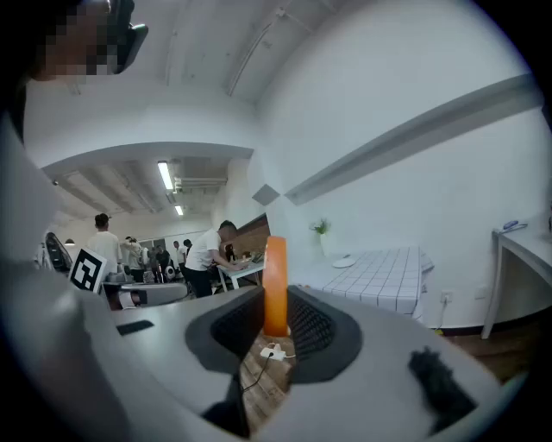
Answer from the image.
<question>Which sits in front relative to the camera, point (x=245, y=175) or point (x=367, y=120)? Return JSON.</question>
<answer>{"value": "point (x=367, y=120)"}</answer>
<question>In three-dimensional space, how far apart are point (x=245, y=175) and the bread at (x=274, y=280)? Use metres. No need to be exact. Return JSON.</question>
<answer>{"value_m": 2.5}</answer>
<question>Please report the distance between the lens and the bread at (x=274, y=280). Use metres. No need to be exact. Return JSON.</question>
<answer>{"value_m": 0.1}</answer>
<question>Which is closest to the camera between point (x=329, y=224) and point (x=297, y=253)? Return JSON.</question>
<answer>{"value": "point (x=329, y=224)"}</answer>
